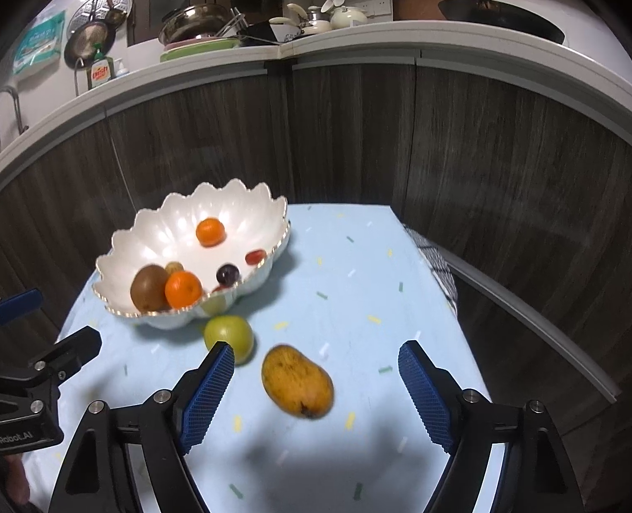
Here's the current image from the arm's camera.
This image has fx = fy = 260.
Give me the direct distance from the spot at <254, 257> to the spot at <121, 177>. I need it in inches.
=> 16.0 inches.
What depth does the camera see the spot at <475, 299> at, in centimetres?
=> 39.1 centimetres.
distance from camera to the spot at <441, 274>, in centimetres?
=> 30.7 centimetres.
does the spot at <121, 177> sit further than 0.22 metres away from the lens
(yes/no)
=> Yes.
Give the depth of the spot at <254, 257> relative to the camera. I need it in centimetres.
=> 32.0 centimetres.
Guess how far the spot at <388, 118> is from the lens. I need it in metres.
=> 0.388 metres.
